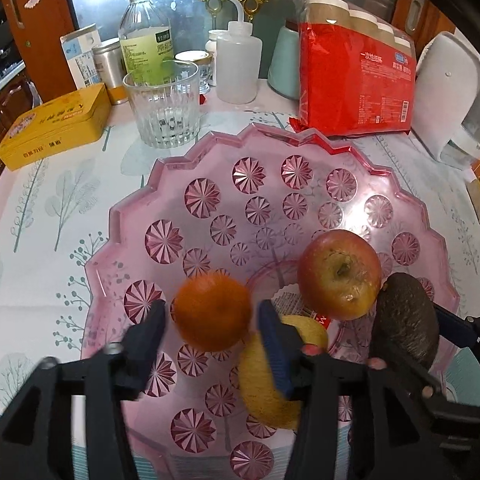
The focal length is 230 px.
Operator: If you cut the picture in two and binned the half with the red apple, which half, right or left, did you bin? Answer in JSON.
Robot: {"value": "right"}
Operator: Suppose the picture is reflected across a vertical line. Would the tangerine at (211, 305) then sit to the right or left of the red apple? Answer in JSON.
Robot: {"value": "right"}
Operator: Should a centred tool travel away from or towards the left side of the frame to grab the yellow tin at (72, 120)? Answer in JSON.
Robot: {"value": "towards"}
